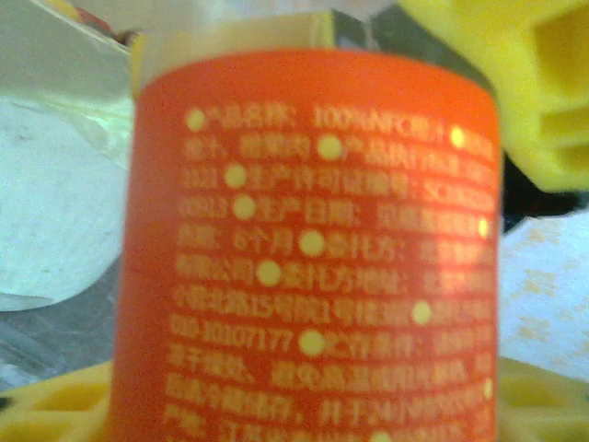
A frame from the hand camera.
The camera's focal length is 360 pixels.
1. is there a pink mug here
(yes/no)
No
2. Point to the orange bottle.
[314, 258]
